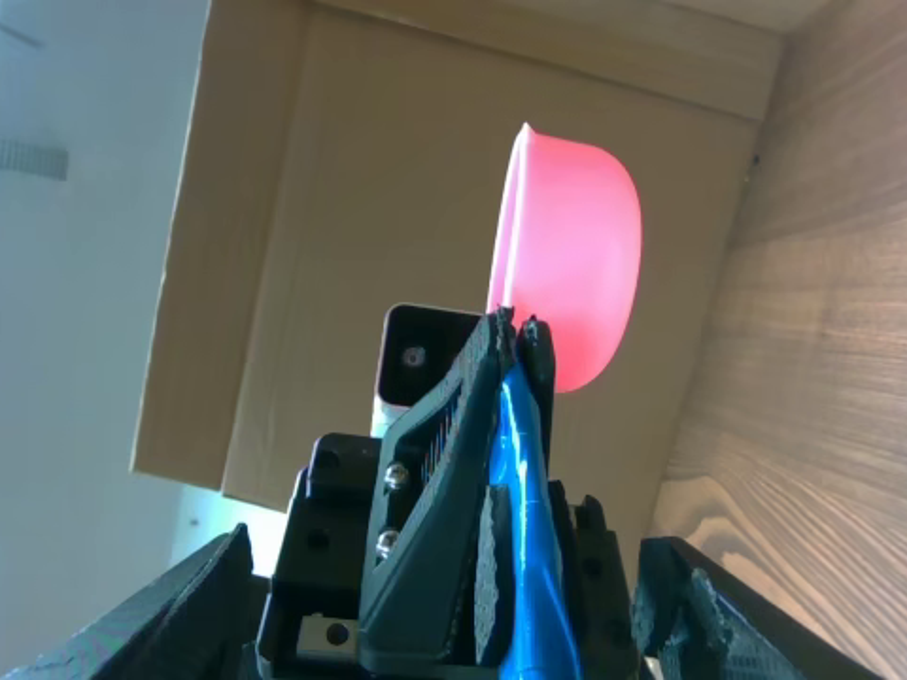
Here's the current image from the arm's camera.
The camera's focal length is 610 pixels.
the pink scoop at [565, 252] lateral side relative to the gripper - Right.
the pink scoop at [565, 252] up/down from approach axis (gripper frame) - Up by 1 in.
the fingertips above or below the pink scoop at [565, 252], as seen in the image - Below.
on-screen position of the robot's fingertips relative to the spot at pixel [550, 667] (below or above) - Above.
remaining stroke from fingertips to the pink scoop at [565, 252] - 3 in.
